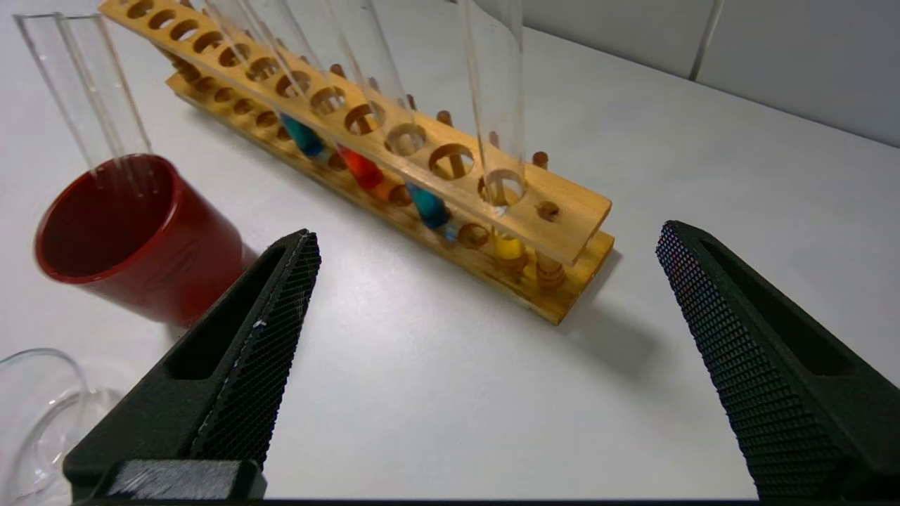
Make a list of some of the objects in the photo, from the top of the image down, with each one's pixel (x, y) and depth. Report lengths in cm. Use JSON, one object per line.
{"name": "glass test tube", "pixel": [76, 57], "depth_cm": 22.8}
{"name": "wooden test tube rack", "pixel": [559, 220], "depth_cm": 19.9}
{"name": "red cup", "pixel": [164, 254], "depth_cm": 23.5}

